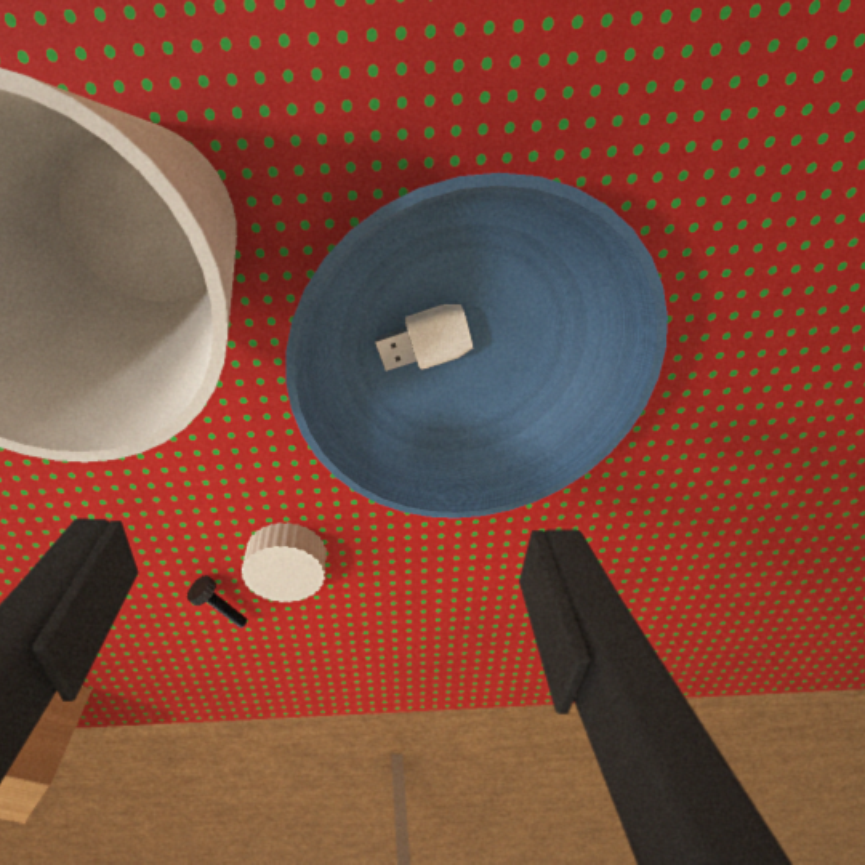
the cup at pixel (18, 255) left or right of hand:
left
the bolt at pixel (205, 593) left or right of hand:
left
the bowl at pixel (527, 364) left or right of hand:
right
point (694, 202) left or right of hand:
right
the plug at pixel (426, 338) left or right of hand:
right
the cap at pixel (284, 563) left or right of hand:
left
